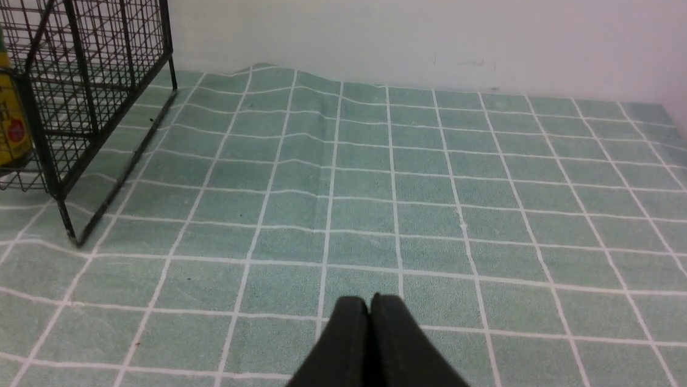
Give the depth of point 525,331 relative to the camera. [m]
0.325 m

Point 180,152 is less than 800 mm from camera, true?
yep

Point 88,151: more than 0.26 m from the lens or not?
yep

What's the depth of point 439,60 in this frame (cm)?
56.6 cm

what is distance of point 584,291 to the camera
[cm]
35.6 cm

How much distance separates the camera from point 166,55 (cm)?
50.7 cm

